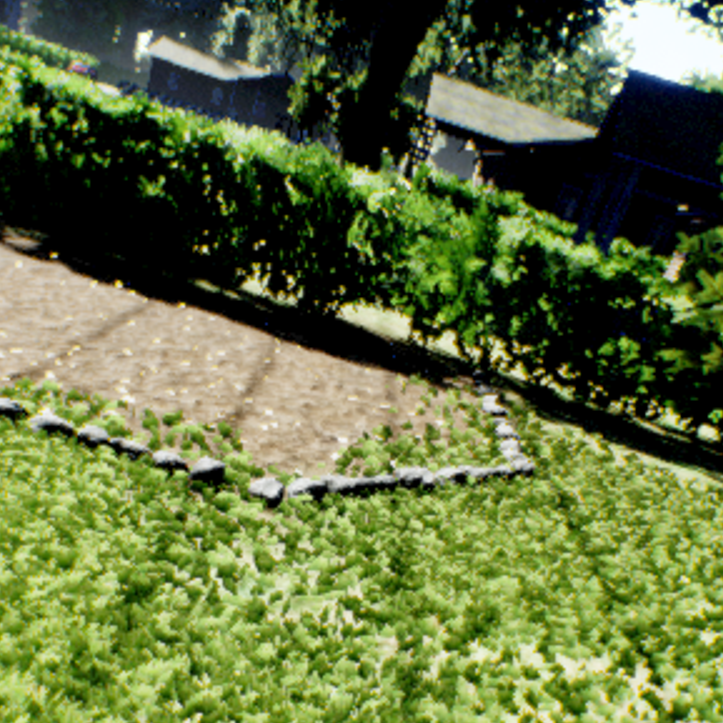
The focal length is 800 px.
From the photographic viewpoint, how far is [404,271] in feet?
33.1

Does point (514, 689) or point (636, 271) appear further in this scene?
point (636, 271)

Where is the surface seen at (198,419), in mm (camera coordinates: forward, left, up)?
(5824, 1201, -447)

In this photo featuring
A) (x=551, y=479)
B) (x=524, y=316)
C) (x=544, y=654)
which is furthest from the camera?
(x=524, y=316)

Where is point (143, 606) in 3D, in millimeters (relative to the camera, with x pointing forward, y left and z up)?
(3313, 951, -1071)

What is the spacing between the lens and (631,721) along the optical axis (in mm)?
3676

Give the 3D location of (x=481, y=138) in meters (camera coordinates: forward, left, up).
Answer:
(46.31, -6.34, 11.56)

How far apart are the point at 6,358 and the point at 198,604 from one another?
3.12 m

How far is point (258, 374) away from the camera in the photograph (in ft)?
24.3

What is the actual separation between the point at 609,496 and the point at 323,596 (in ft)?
12.6

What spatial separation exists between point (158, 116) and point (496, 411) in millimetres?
5160

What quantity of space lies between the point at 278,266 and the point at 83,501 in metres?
6.13

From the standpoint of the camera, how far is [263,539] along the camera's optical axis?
14.0 ft

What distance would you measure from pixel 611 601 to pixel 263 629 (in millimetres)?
2426

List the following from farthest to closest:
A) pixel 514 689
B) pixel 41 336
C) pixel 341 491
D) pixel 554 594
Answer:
pixel 41 336 → pixel 341 491 → pixel 554 594 → pixel 514 689

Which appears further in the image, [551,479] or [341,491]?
[551,479]

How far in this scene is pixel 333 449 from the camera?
20.1 feet

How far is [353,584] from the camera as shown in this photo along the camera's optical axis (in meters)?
4.15

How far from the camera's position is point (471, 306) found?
34.4ft

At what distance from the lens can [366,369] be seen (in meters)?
8.85

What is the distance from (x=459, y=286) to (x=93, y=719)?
8.71 metres

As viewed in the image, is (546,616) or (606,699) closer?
(606,699)

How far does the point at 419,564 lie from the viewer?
4.54m
